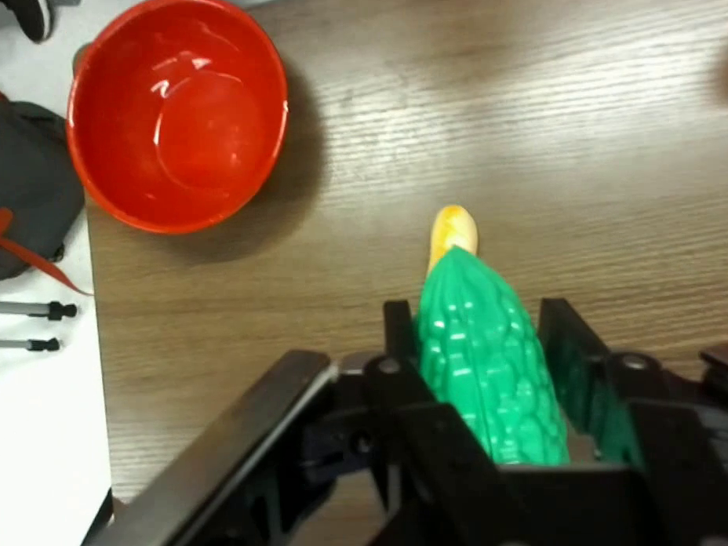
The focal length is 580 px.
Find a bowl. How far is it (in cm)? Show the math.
Position in the image: (176, 107)
Edges: (68, 104), (286, 123)
Size in pixels = sqrt((286 - 68)**2 + (123 - 104)**2) = 219 px
Real size ~ 14.9 cm
Distance from the camera = focal length * real size / size in pixels = 580 * 14.9 / 219 = 39.5 cm
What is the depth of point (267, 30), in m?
0.424
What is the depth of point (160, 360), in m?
0.434
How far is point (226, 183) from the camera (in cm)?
41.8
